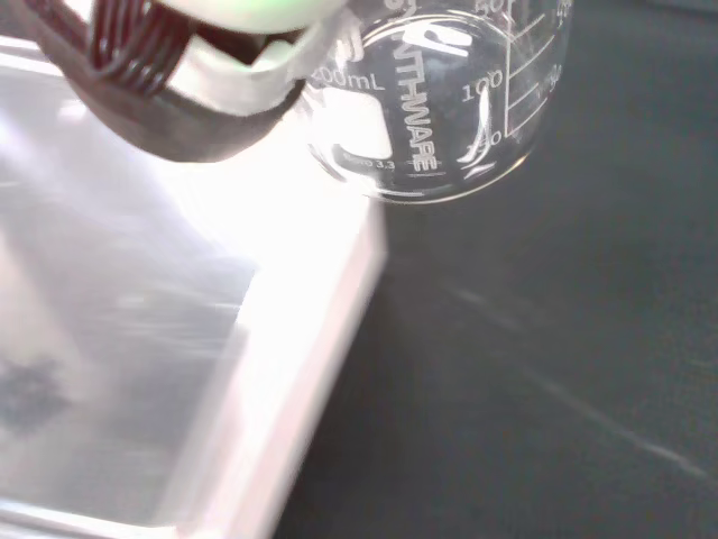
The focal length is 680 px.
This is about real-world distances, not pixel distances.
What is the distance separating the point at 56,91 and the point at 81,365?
16.7cm

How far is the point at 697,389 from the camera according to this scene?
0.255 m

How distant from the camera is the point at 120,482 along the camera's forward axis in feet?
0.809

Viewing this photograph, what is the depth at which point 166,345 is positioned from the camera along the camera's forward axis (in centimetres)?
27.6

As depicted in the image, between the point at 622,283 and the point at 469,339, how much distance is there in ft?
0.223

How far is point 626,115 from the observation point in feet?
1.089

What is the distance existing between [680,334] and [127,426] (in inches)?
8.41

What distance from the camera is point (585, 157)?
31.9 centimetres

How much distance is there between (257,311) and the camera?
28.2cm

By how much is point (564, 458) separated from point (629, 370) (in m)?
0.045

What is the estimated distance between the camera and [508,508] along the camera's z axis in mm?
235

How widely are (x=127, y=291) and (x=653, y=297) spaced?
8.53 inches

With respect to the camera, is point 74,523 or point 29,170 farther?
point 29,170

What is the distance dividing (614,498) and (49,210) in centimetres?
26.6

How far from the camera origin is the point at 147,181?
0.326 metres

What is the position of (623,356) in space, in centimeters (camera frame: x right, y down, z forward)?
(10.0, 3.3, 26.4)

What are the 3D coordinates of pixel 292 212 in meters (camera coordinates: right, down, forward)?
(-0.032, -0.026, 0.309)

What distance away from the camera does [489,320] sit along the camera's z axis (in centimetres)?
27.4

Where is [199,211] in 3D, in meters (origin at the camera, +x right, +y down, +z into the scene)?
(-0.075, -0.027, 0.314)
